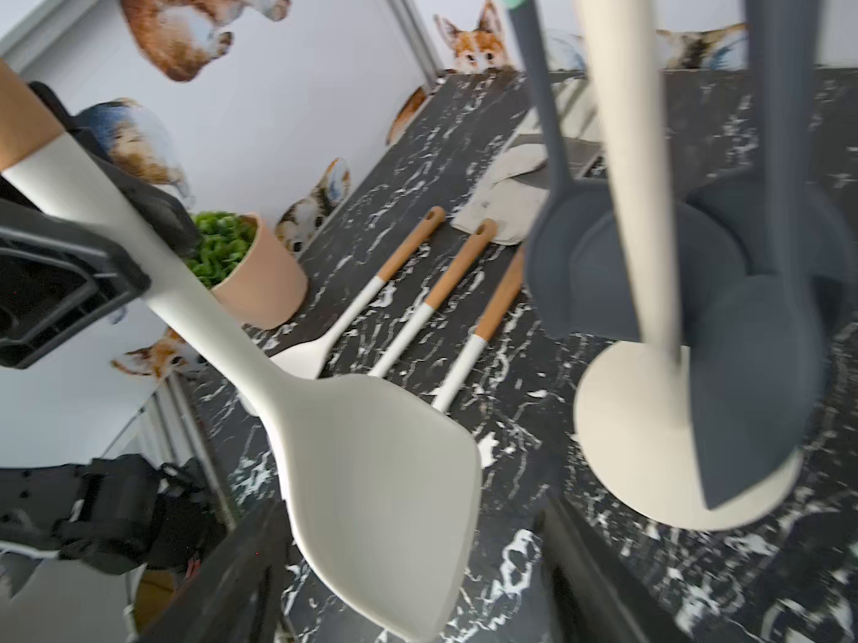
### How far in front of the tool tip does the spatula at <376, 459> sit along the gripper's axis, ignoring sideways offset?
Looks like 6.4 centimetres.

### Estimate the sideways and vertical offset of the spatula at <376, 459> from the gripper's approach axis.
Move the gripper 1.7 centimetres to the left and 5.5 centimetres down.

